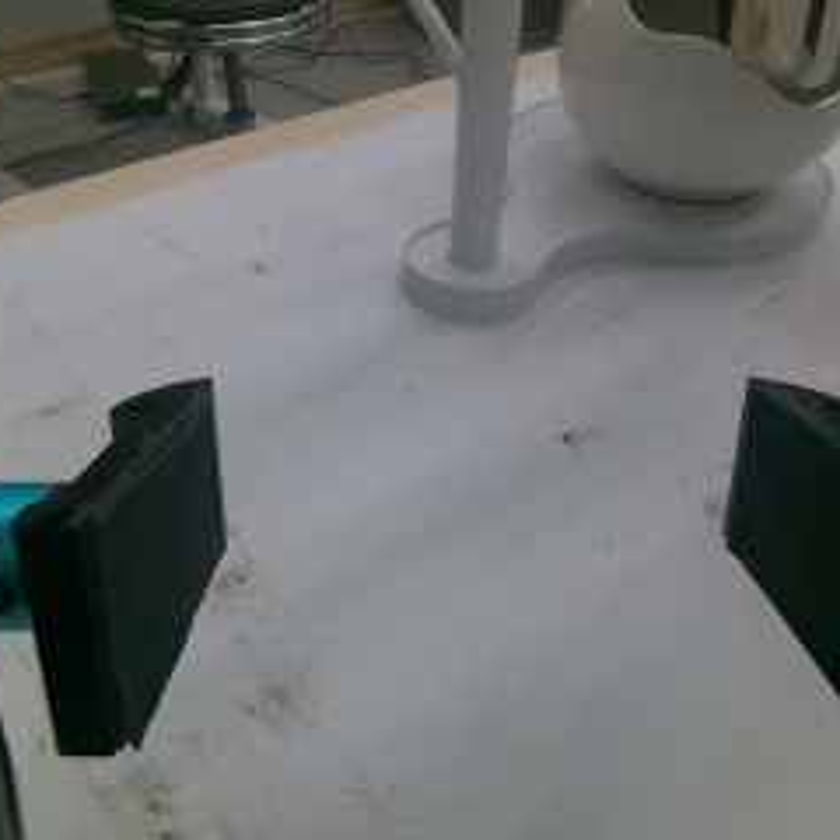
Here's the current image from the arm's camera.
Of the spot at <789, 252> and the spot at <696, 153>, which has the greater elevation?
The spot at <696, 153>.
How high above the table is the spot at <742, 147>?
5.3 cm.
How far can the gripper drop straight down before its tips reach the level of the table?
9.5 cm.
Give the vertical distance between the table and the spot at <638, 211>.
1.6 cm.
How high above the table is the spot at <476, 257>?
1.8 cm.
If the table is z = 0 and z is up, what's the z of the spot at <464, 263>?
1.5 cm.
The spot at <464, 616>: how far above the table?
0.0 cm.
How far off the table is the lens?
17.8 cm.
